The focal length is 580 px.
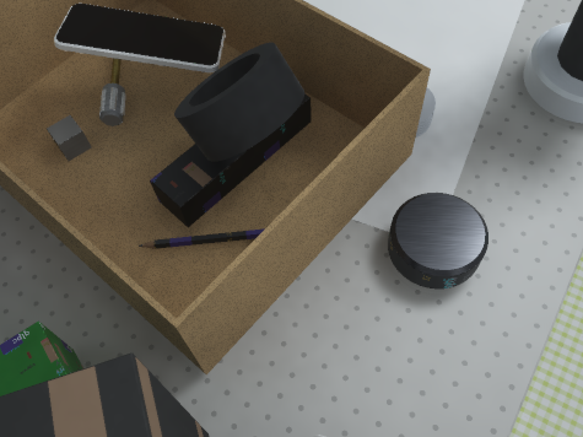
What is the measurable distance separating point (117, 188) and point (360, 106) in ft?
0.860

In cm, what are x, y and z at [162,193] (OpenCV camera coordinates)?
(-12.1, -2.4, 54.7)

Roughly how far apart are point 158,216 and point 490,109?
364mm

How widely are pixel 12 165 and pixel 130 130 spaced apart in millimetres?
130

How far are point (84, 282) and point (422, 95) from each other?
35.7 centimetres

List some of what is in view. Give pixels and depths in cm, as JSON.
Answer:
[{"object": "can", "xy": [437, 239], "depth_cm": 51.4}, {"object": "cube", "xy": [69, 138], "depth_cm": 59.5}, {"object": "screwdriver", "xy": [113, 98], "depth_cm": 62.3}]

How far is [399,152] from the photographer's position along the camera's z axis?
56.7cm

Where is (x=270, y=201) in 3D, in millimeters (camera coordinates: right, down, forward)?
(-21, -16, 579)

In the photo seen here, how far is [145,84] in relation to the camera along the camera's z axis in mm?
667

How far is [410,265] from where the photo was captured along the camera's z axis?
1.663ft

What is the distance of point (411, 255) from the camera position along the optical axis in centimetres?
50.7

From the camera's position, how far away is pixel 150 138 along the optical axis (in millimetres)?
627

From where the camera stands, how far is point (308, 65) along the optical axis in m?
0.610

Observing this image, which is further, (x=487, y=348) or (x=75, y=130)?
(x=75, y=130)

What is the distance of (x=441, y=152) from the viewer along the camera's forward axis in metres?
0.603

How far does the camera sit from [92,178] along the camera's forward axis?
604 mm
